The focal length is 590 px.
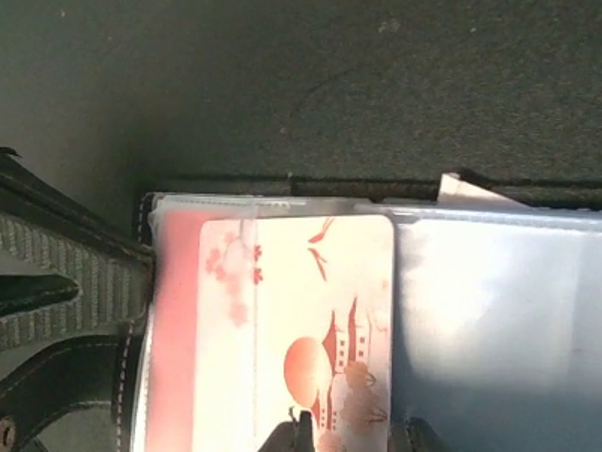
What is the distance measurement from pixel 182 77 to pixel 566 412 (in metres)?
0.119

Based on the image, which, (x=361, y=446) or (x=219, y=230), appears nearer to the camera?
(x=361, y=446)

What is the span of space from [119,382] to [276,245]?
0.069 m

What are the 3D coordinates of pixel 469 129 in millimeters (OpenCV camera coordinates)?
(29, -16, 99)

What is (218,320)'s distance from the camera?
4.99 inches

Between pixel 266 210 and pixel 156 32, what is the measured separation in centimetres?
7.1

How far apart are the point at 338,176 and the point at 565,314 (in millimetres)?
53

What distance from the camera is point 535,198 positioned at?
91 millimetres

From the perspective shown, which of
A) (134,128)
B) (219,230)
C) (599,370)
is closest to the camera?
(599,370)

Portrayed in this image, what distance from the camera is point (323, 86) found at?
0.398ft

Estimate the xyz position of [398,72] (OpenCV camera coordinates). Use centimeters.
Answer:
(1.8, -2.8, 10.9)

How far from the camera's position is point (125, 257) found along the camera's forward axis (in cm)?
13.9

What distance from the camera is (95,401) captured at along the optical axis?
159mm

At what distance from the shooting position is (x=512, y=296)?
8.6 centimetres

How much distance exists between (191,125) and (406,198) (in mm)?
68

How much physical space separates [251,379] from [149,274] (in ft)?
0.134

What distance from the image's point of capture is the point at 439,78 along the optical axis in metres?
0.103

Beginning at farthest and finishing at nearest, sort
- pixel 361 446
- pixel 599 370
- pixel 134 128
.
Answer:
1. pixel 134 128
2. pixel 361 446
3. pixel 599 370

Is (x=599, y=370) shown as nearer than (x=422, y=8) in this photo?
Yes

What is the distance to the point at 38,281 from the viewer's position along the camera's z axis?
15.1 centimetres

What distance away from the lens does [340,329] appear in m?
0.102

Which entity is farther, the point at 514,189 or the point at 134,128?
the point at 134,128

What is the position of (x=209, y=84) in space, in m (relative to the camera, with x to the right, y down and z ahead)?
(-0.022, -0.034, 0.146)
